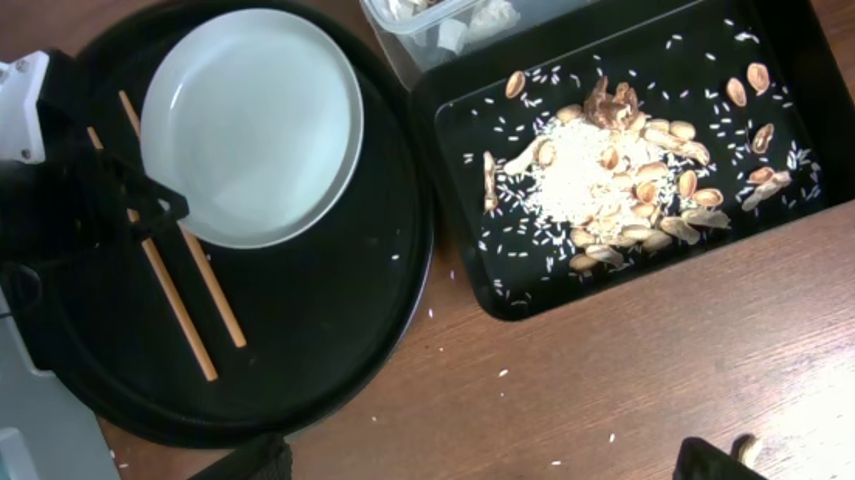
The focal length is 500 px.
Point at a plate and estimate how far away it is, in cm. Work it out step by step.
Position in the image: (254, 99)
Opposite edges: (189, 33), (319, 218)
Span in pixels = √((319 - 189)² + (218 - 33)²) = 226 px
Physical span ≈ 18.4 cm
Depth = focal length · physical span / span in pixels = 500 · 18.4 / 226 = 40.7 cm
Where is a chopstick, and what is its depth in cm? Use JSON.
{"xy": [195, 248], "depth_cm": 41.1}
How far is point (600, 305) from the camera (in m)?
0.374
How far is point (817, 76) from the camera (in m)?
0.335
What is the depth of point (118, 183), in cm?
31.5
